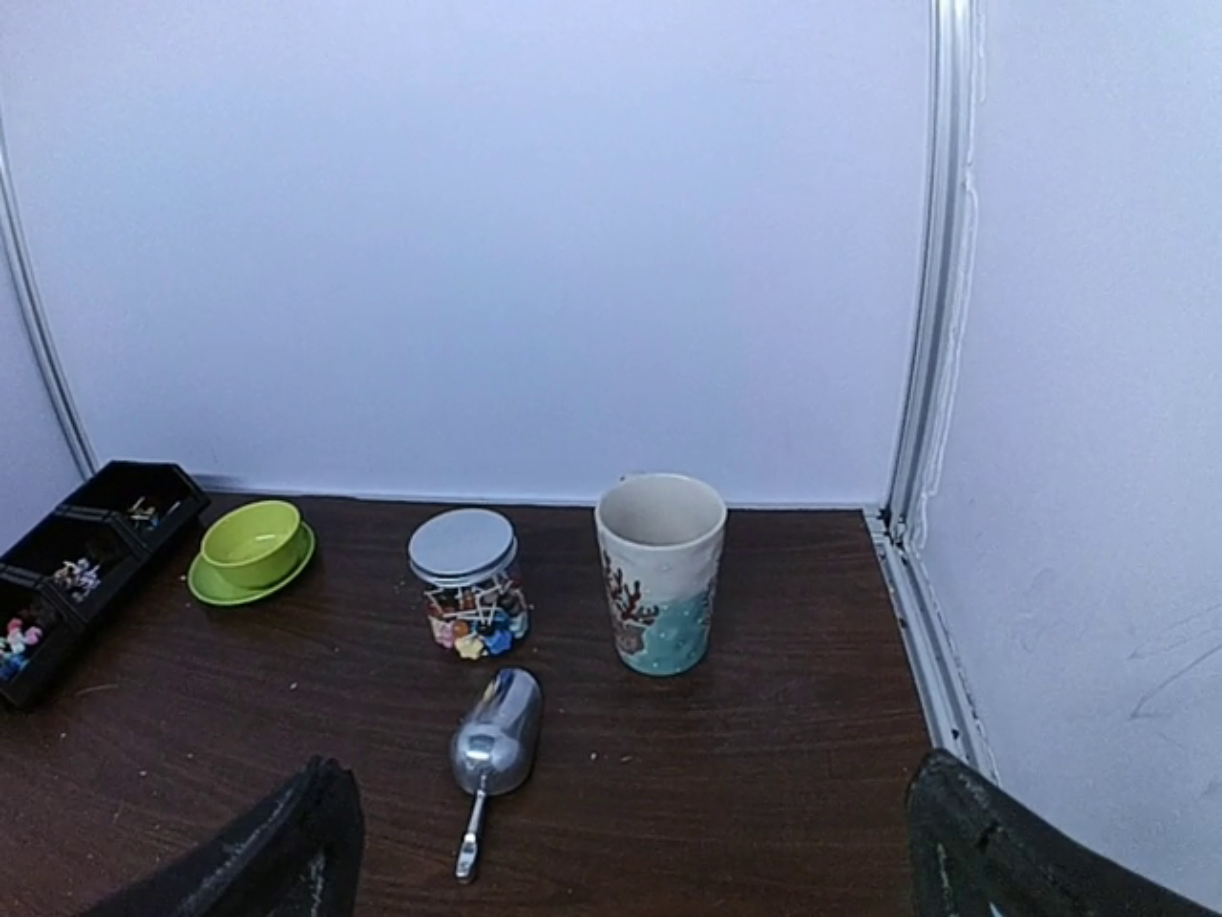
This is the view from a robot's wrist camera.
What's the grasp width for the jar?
7.5 cm.
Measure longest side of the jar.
12.2 cm.
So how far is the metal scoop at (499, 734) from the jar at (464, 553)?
14.1 cm.
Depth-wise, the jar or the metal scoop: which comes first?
The metal scoop.
